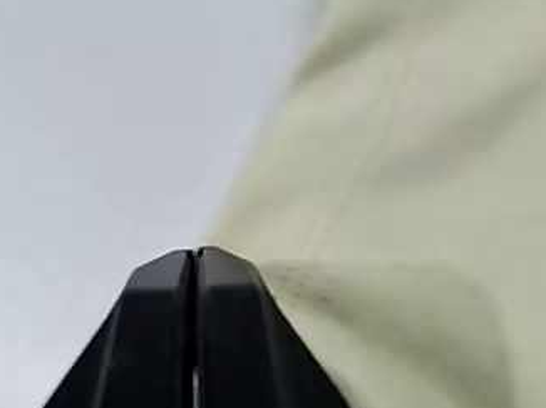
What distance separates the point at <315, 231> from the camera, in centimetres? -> Around 11.1 centimetres.
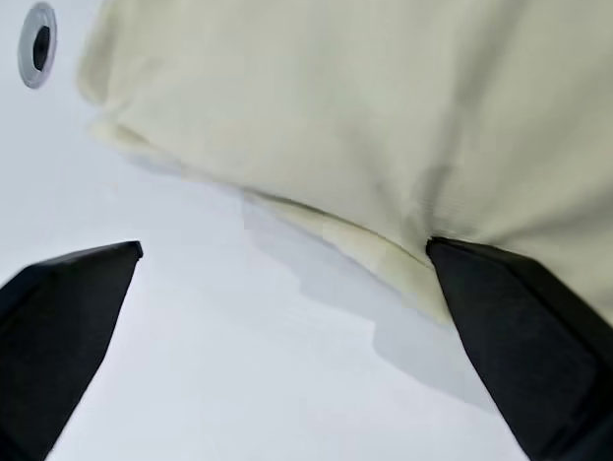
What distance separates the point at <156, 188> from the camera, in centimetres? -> Around 17.9 centimetres.
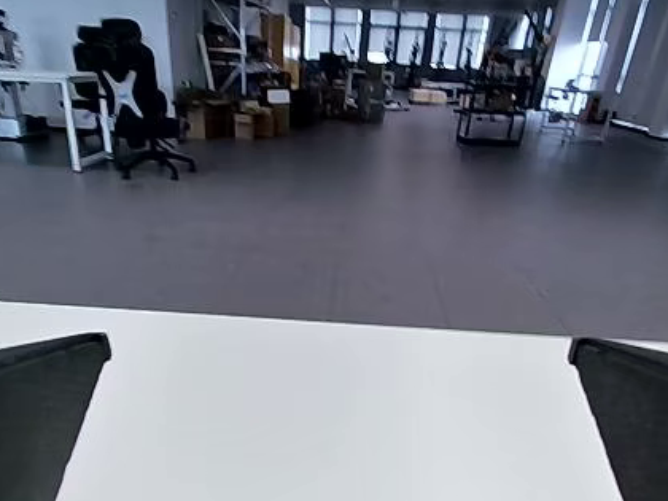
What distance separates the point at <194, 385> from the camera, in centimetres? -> Around 33.7 centimetres.
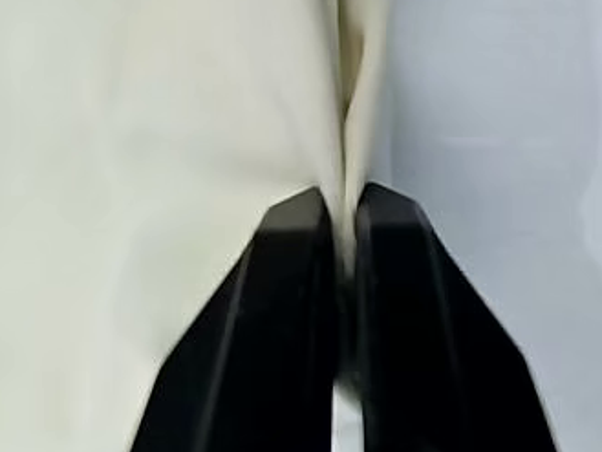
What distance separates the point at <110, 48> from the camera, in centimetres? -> Around 13.5 centimetres.
